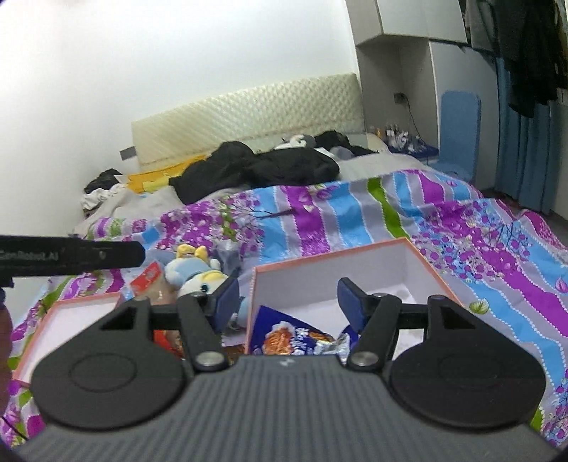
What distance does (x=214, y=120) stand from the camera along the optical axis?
1.82m

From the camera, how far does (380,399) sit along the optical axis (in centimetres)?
4.2

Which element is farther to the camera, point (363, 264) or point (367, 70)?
point (367, 70)

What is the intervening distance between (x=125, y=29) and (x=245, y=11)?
106.4 centimetres

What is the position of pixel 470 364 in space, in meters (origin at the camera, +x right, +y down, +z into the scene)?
(0.044, 0.035, 0.045)

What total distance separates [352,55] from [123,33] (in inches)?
77.18

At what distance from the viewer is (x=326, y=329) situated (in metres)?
0.47

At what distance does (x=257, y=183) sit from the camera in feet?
3.01

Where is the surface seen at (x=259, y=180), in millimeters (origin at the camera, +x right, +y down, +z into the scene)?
(-101, -140, 913)

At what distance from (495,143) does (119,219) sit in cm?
261.3

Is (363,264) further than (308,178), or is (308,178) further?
(308,178)

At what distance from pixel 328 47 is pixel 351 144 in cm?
89.8

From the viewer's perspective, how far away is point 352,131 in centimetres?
191.3

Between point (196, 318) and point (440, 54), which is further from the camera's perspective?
point (440, 54)

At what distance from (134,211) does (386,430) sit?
1.23 meters

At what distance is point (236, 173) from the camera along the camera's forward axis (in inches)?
39.05

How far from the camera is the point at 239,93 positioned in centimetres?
177.7

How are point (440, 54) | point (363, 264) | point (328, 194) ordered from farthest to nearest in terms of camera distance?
point (440, 54) → point (328, 194) → point (363, 264)

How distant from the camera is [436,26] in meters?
1.22

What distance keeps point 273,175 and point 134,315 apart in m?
0.88

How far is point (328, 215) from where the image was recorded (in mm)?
741

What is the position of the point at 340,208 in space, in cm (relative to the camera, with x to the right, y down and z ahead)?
(15.0, -3.4, 74.8)

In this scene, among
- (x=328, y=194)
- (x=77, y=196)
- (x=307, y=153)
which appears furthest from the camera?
(x=77, y=196)
